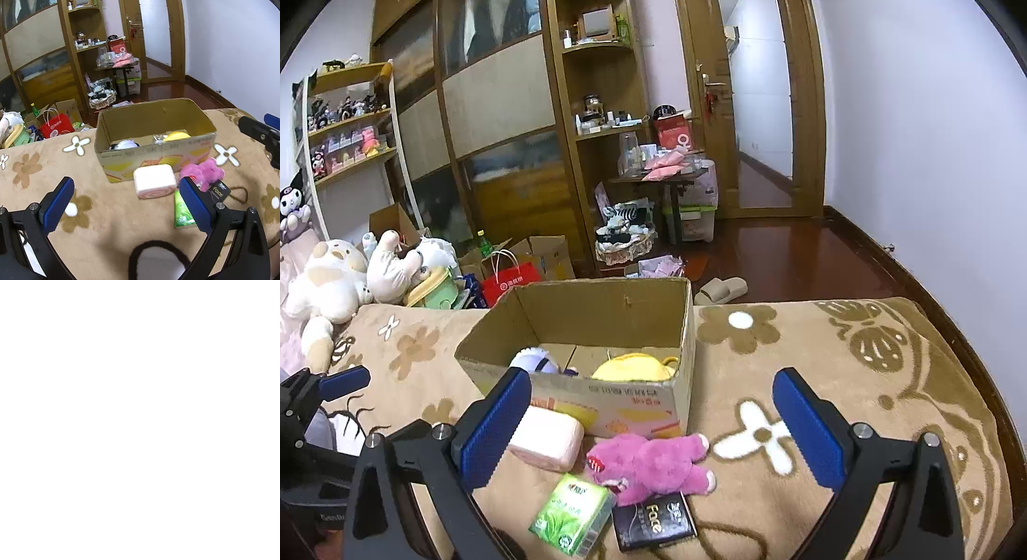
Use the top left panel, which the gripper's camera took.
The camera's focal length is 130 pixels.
The actual distance between the cushion located at (154, 182) and pixel (178, 89) is close to 70.7 inches.
The image puts the cushion located at (154, 182) at a depth of 9.3 inches.
In this image, the depth of pixel (25, 87) is roughly 37.6 inches.
Along the camera's viewing axis, pixel (21, 154) is 14.7 inches out.
